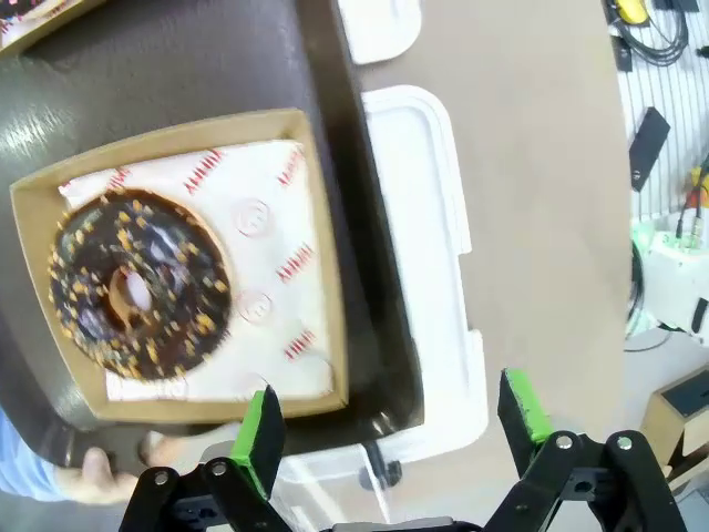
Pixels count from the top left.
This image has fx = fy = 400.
How much greater is the camera distance to the spot at (x=646, y=180) than to the spot at (x=394, y=129)? Roughly is fine. Answer: About 7 in.
From the camera, how far is the spot at (x=365, y=19)? Roughly is fine. Answer: About 13 in.
Depth estimate for the spot at (x=610, y=328), please. Roughly is fine. Answer: About 20 in.
